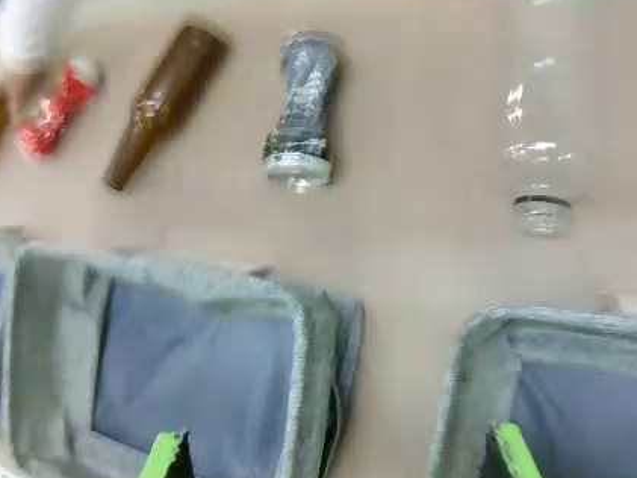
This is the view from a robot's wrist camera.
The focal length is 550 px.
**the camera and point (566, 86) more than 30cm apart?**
yep

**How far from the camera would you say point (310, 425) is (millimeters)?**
350mm

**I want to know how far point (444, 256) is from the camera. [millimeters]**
417mm

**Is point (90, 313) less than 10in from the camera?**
nope

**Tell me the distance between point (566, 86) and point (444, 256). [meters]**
0.176m

